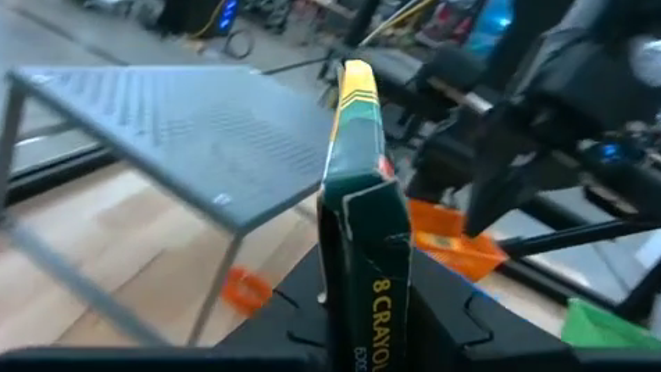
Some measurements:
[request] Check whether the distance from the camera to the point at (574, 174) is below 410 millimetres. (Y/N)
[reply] Y.
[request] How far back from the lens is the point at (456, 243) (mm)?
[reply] 657
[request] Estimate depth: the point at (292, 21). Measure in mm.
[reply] 5416
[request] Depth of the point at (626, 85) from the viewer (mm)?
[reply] 259
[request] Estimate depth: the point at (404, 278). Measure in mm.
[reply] 69
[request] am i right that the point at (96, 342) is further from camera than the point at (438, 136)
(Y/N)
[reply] N.
